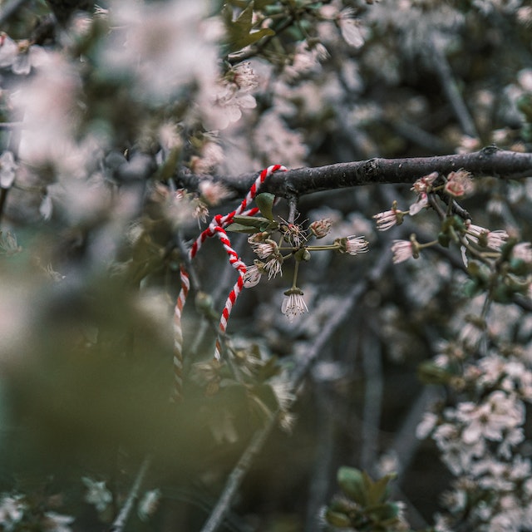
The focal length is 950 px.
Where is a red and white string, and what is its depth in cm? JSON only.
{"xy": [233, 261], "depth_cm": 43.3}
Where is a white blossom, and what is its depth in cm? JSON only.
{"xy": [352, 28], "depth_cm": 53.9}
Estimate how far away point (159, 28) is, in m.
0.385
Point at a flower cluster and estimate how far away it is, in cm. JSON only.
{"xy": [296, 252], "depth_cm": 41.9}
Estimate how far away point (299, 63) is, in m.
0.557
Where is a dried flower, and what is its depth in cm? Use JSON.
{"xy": [485, 236], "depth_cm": 41.6}
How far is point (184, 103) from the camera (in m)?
0.442
